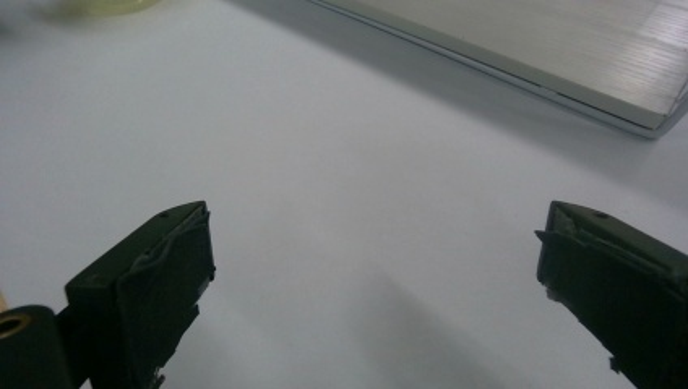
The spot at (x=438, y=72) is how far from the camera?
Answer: approximately 23.2 cm
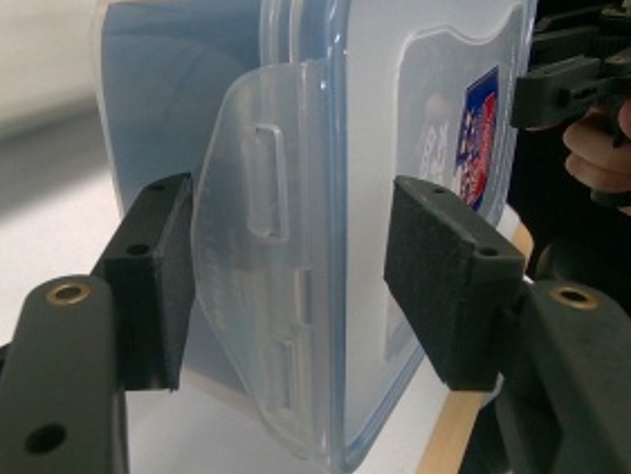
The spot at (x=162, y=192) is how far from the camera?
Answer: approximately 10.0 cm
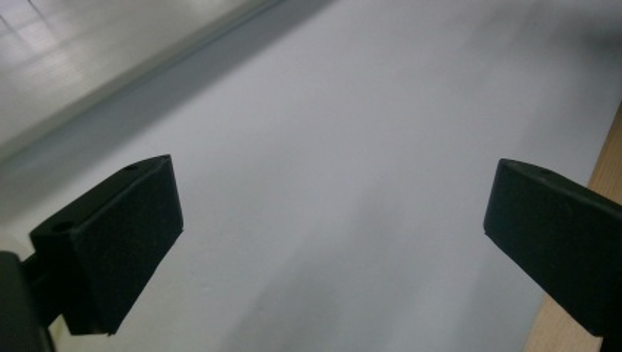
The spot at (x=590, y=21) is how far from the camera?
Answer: approximately 27.2 cm
